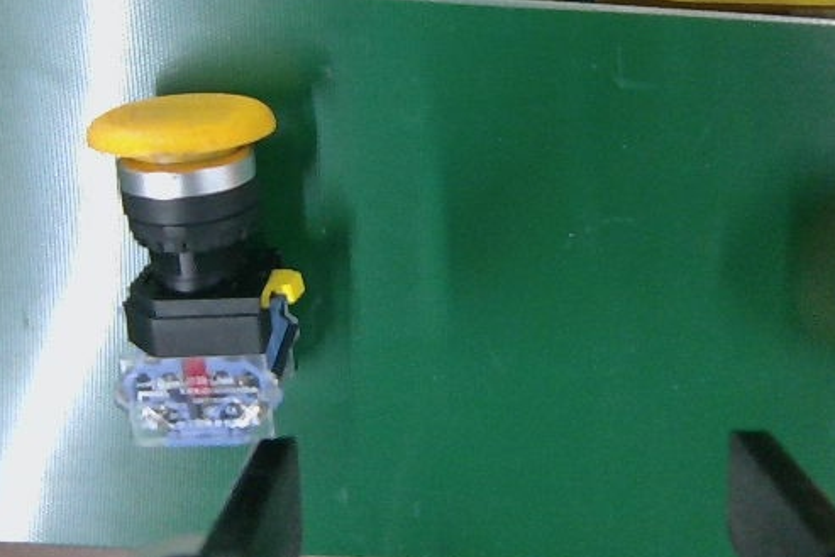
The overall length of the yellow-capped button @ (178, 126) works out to 1.5 inches.
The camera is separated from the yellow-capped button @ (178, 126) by 6.3 inches.
